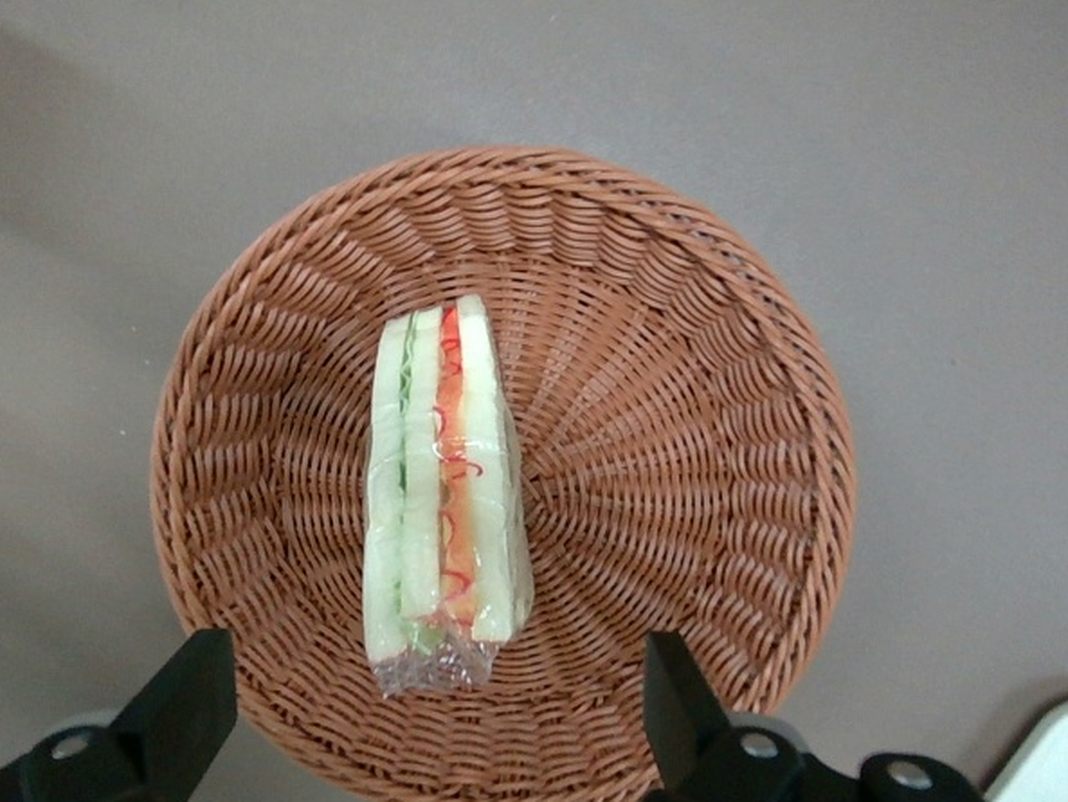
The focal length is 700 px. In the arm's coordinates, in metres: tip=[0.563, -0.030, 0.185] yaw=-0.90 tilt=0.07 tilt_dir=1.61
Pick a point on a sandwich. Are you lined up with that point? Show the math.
Sandwich: at (442, 492)
Where the gripper would land: (469, 552)
Error right in the picture ≈ -0.010 m
Error up in the picture ≈ 0.017 m
Picture right, in the arm's axes = (cos(yaw), sin(yaw)) = (cos(-0.90), sin(-0.90)) = (0.622, -0.783)
Picture up, in the arm's axes = (-sin(yaw), cos(yaw)) = (0.783, 0.622)
Move = error right * picture right + error up * picture up = -0.010 * (0.622, -0.783) + 0.017 * (0.783, 0.622) = (0.007, 0.018) m
Goal = tip + move = (0.563, -0.030) + (0.007, 0.018) = (0.570, -0.012) m
Length of the move = sqrt(0.007^2 + 0.018^2) = 0.019 m
Lined up (within 0.02 m)? 0.019 < 0.02, so yes
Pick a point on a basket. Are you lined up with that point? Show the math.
Basket: at (708, 446)
Where the gripper would land: (469, 552)
Error right in the picture ≈ 0.102 m
Error up in the picture ≈ 0.019 m
Picture right, in the arm's axes = (cos(yaw), sin(yaw)) = (cos(-0.90), sin(-0.90)) = (0.622, -0.783)
Picture up, in the arm's axes = (-sin(yaw), cos(yaw)) = (0.783, 0.622)
Move = error right * picture right + error up * picture up = 0.102 * (0.622, -0.783) + 0.019 * (0.783, 0.622) = (0.078, -0.068) m
Goal = tip + move = (0.563, -0.030) + (0.078, -0.068) = (0.641, -0.098) m
Length of the move = sqrt(0.078^2 + (-0.068)^2) = 0.103 m
Lined up (within 0.02 m)? 0.103 >= 0.02, so no
